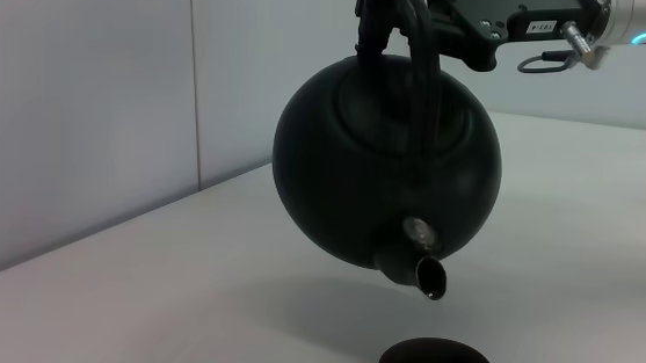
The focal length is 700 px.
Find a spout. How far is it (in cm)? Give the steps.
Pixel: (405, 265)
Endpoints: (402, 284), (423, 251)
Size in pixels = sqrt((423 - 402)**2 + (284 - 251)**2) = 39 px
Actual size ~ 1.8 cm
Distance from the camera = focal length * actual size / size in pixels = 700 * 1.8 / 39 = 32.3 cm
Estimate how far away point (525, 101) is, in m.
0.92
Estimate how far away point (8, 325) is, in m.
0.42
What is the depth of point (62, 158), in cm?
53.6
